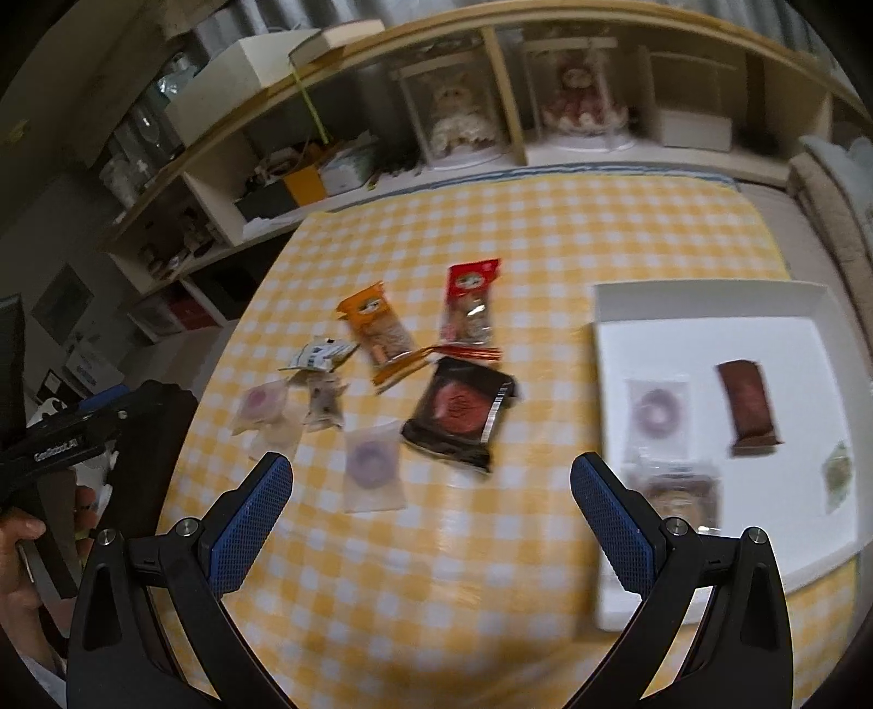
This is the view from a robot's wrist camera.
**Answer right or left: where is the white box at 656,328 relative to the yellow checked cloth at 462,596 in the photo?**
right

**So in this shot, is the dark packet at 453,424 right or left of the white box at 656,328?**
left

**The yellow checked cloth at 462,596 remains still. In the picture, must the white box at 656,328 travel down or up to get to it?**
down

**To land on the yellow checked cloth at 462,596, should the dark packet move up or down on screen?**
down

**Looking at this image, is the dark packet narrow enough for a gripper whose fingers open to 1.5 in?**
No.

